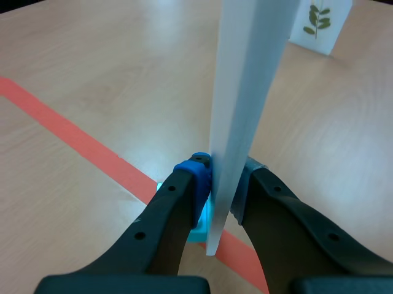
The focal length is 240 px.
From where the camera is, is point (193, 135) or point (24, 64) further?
point (24, 64)

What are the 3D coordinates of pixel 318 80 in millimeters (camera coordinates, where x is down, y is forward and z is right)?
(-87, 296, 148)

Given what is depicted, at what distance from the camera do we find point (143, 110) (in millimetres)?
255

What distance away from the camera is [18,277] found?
15.7cm

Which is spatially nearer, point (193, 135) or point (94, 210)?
point (94, 210)

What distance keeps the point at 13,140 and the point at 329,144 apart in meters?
0.303

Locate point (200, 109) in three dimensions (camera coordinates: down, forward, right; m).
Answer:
(-0.045, 0.258, 0.002)

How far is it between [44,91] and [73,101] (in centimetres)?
4.2

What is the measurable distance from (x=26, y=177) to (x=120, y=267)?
18.7 centimetres

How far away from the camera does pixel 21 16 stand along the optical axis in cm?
37.6

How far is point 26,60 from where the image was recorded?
0.305 m

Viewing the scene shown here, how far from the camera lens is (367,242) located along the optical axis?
0.177 m

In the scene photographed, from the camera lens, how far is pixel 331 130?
245 millimetres

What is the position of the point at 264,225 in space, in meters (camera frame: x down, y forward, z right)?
(0.032, 0.105, 0.029)

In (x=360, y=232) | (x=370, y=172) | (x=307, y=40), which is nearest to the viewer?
(x=360, y=232)

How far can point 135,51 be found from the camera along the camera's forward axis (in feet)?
1.060

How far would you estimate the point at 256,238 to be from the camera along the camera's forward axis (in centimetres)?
11.4

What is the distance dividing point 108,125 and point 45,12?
294mm

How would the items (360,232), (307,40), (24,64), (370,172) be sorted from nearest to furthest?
(360,232) < (370,172) < (24,64) < (307,40)

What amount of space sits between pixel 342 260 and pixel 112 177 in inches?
7.12

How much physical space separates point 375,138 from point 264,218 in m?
0.207

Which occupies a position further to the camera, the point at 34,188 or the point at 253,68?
the point at 34,188

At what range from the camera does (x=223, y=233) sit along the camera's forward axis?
17.9 centimetres
